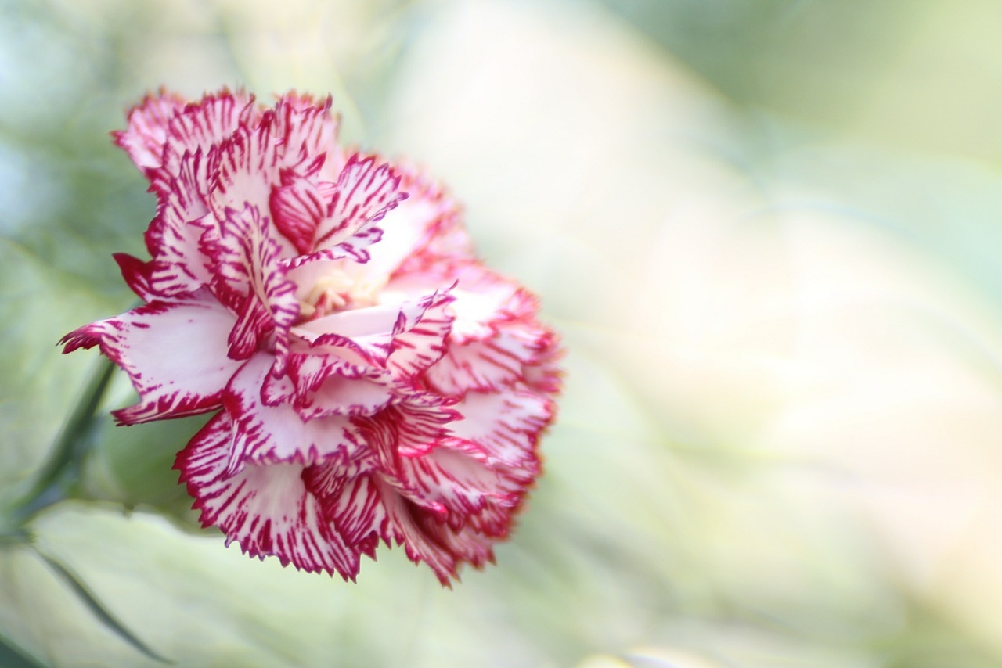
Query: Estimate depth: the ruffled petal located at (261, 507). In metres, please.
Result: 0.115 m
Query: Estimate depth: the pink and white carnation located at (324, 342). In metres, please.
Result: 0.112 m
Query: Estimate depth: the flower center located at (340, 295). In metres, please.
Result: 0.122 m
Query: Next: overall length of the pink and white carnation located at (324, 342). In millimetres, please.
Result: 61 mm
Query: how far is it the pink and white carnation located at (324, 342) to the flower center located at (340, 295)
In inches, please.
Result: 0.5 in
